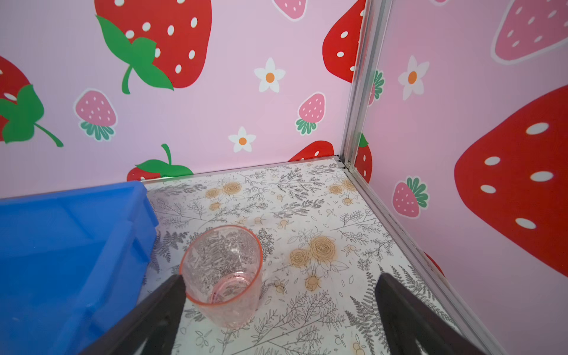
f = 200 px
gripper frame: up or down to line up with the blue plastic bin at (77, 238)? down
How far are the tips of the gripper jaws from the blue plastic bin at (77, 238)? about 388 mm
